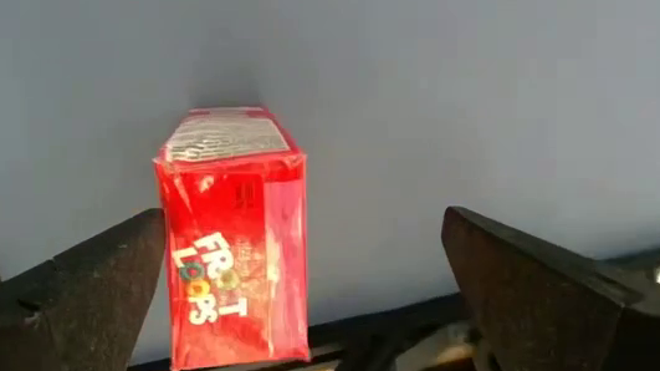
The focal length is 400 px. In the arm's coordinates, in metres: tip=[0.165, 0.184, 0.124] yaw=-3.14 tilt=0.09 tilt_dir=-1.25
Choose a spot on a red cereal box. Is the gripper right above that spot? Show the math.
Red cereal box: at (230, 162)
Going straight down, the gripper lands at: (310, 211)
Offset right in the picture ~ -0.023 m
Offset up in the picture ~ 0.016 m
Picture right, in the arm's axes = (cos(yaw), sin(yaw)) = (cos(-3.14), sin(-3.14)) = (-1.000, -0.002)
Picture up, in the arm's axes = (-sin(yaw), cos(yaw)) = (0.002, -1.000)
Move = offset right * picture right + offset up * picture up = -0.023 * (-1.000, -0.002) + 0.016 * (0.002, -1.000) = (0.023, -0.016) m
New position = tip + move = (0.165, 0.184) + (0.023, -0.016) = (0.188, 0.168) m
Distance to move = sqrt(0.023**2 + (-0.016)**2) = 0.028 m
Lined up (within 0.02 m)? 0.028 >= 0.02, so no
